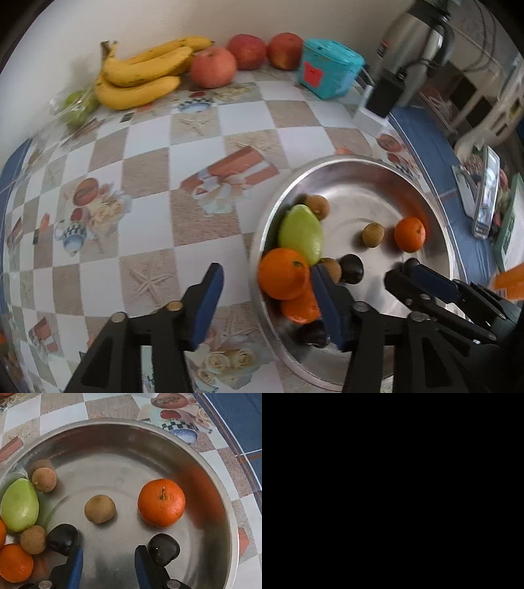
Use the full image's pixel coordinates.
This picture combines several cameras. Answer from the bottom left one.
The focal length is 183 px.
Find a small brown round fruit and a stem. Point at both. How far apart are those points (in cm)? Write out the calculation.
Small brown round fruit: at (100, 508), depth ≈ 15.3 cm
Stem: at (163, 494), depth ≈ 13.5 cm
Difference in the image plane ≈ 5.0 cm
Depth difference = 15.3 − 13.5 = 1.8 cm
Total distance = √(difference in the image plane² + depth difference²) = √(5.0² + 1.8²) = 5.3 cm
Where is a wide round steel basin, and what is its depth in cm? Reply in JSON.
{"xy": [212, 483], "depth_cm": 13.3}
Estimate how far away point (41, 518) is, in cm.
18.1
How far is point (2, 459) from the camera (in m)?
0.22
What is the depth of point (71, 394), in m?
0.24
